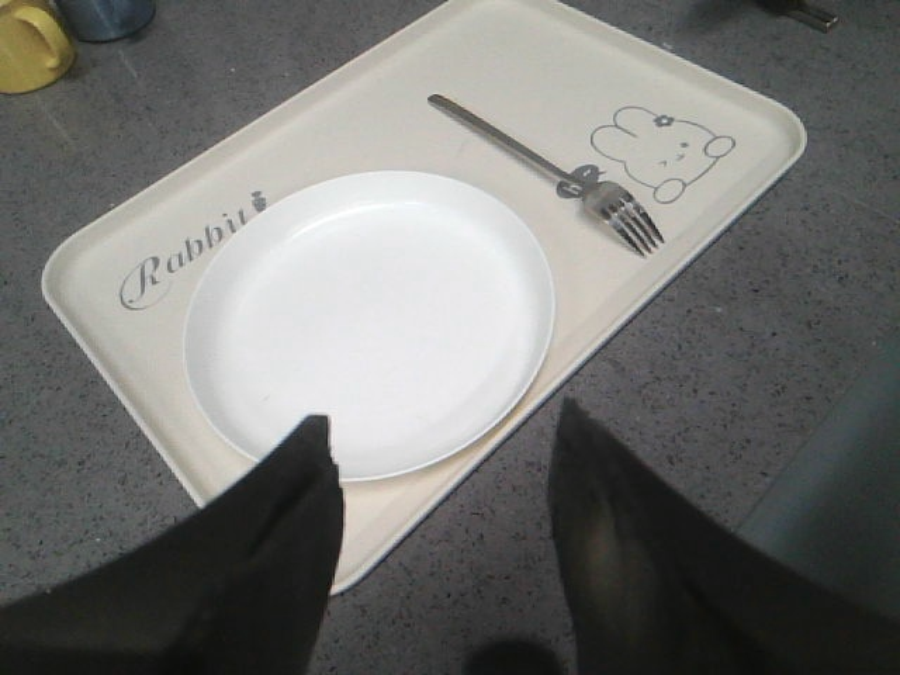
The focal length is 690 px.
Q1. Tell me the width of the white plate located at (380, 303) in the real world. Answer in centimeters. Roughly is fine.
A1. Around 18 centimeters, I'd say.

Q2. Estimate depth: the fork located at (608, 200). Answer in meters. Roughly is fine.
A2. It's roughly 0.37 meters from the lens.

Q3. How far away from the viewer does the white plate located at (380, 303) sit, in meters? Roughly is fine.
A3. About 0.36 meters from the camera.

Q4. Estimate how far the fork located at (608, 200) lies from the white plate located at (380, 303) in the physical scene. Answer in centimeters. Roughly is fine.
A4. approx 13 centimeters

